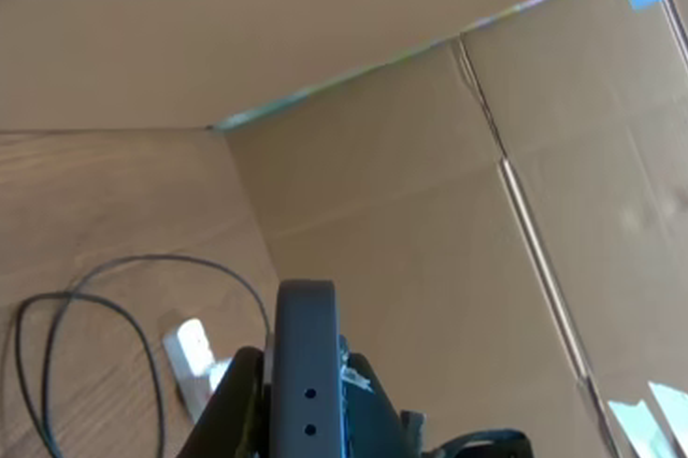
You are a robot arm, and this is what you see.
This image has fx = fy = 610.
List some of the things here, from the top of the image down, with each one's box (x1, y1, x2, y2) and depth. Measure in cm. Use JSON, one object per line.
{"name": "brown cardboard panel", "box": [228, 43, 501, 236], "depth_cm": 101.7}
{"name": "white plastic connector", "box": [163, 318, 230, 422], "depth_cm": 70.5}

